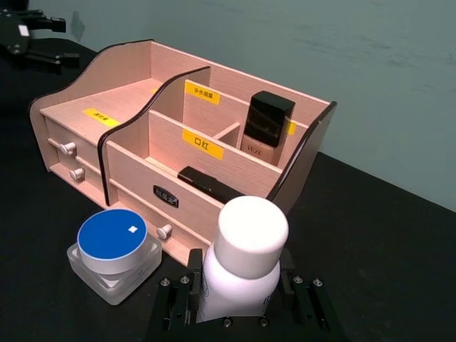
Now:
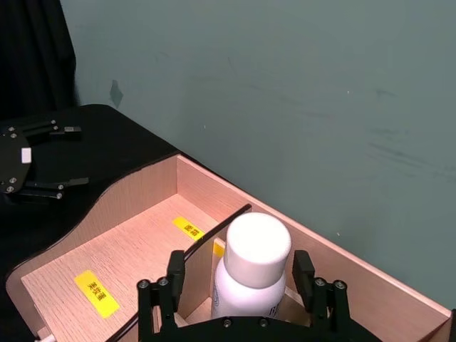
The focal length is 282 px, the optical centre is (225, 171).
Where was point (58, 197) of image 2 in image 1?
[57, 63]
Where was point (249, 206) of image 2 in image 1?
[209, 67]
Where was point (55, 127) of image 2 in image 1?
[43, 16]
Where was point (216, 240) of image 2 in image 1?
[187, 80]
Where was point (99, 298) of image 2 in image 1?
[104, 119]
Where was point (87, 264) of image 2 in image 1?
[89, 105]
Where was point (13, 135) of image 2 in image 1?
[9, 15]
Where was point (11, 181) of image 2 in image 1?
[16, 46]
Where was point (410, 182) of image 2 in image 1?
[323, 66]
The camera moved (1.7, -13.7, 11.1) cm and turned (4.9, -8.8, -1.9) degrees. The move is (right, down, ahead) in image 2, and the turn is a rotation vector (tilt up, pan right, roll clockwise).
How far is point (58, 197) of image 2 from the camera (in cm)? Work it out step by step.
Match in image 1: (57, 63)
Lens distortion: small
With the camera's turn undone = (57, 63) rotated by (-4.9, 8.8, 1.9) degrees = (118, 92)
Disparity in y = 92 - 197 = -105 px
Pixels from centre = 92 - 171 = -79 px
Depth = (focal length * move down - pixels from centre * move ahead) / disparity = (282 * (-13.7) - (-79) * 11.1) / (-105) = (-3863.4 - (-876.9)) / (-105) = -2986.5 / (-105) = 28.4 cm
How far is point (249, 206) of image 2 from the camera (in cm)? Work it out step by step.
Match in image 1: (209, 67)
Lens distortion: small
With the camera's turn undone = (209, 67) rotated by (-4.9, 8.8, 1.9) degrees = (255, 94)
Disparity in y = 94 - 206 = -112 px
Pixels from centre = 94 - 171 = -77 px
Depth = (focal length * move down - pixels from centre * move ahead) / disparity = (282 * (-13.7) - (-77) * 11.1) / (-112) = (-3863.4 - (-854.7)) / (-112) = -3008.7 / (-112) = 26.9 cm
